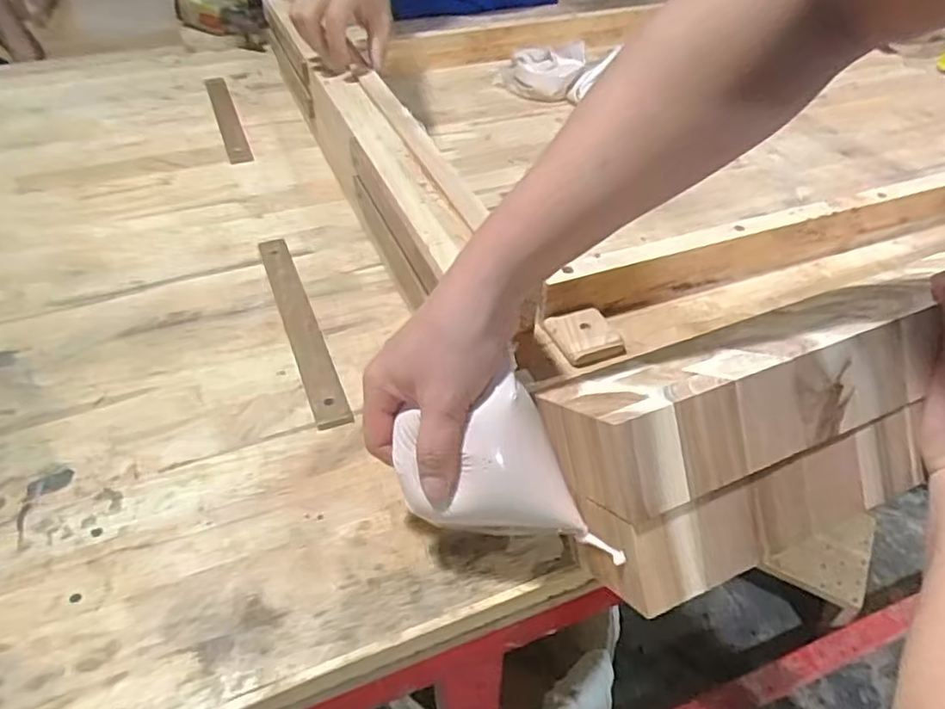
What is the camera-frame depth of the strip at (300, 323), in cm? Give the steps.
Opposite edges: (273, 239), (336, 426)
Real size across the line of sight ≈ 16.5 cm
Size in pixels = √((336 - 273)² + (426 - 239)²) = 197 px
Focal length ≈ 660 px
Depth = focal length · real size / size in pixels = 660 · 16.5 / 197 = 55.3 cm
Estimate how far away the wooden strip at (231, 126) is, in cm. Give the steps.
Opposite edges: (214, 78), (242, 163)
Real size across the line of sight ≈ 11.1 cm
Size in pixels = √((242 - 214)² + (163 - 78)²) = 89 px
Depth = focal length · real size / size in pixels = 660 · 11.1 / 89 = 82.3 cm
